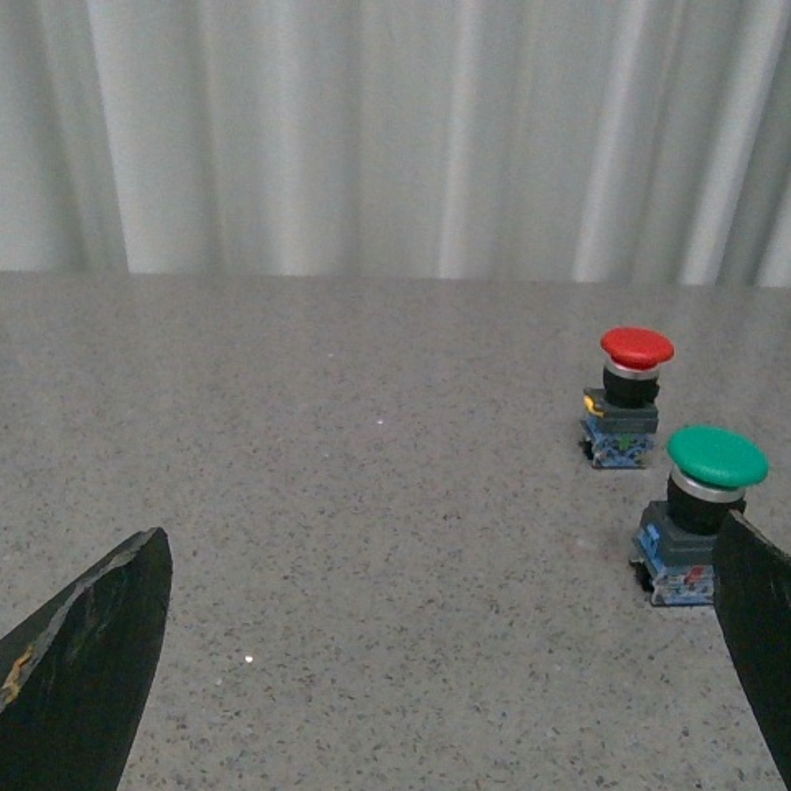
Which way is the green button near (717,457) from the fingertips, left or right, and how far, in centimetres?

Right 13.3 centimetres

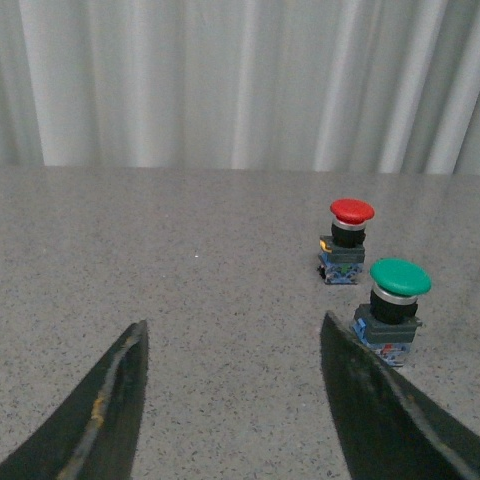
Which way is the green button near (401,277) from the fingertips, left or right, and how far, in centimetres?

Right 13.3 centimetres

